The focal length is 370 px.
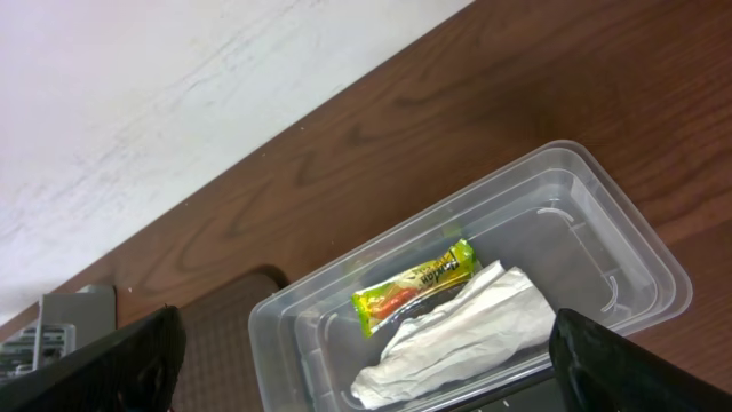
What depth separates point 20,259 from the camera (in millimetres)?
607

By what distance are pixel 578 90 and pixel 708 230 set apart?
168 mm

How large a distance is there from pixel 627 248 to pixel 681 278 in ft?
0.132

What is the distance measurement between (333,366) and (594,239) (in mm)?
286

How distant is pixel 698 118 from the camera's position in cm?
31.7

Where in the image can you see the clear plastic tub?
(618,230)

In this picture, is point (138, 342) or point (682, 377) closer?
point (682, 377)

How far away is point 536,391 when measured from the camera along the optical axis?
0.992 feet

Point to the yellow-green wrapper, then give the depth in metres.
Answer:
(414, 287), 0.358 metres

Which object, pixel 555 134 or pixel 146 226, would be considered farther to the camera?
pixel 146 226

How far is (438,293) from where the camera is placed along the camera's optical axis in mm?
351

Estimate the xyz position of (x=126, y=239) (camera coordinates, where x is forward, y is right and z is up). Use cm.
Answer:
(65.4, -42.0, -6.3)

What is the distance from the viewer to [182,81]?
0.434 meters

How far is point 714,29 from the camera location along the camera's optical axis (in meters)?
0.333

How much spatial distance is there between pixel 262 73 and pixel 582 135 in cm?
36.5

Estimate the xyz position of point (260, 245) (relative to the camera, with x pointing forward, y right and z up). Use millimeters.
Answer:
(506, -140, -56)

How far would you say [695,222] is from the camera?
29.6 centimetres

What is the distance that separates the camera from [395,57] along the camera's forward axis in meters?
0.495

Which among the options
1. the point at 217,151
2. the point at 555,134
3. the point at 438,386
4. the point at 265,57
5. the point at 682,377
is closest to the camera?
the point at 682,377
